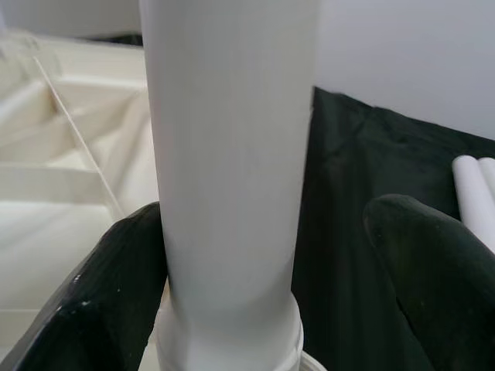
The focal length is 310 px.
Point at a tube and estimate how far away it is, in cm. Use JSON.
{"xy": [230, 62], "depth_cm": 5.6}
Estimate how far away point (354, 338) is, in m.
0.23
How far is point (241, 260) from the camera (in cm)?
7.1
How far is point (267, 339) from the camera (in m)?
0.08
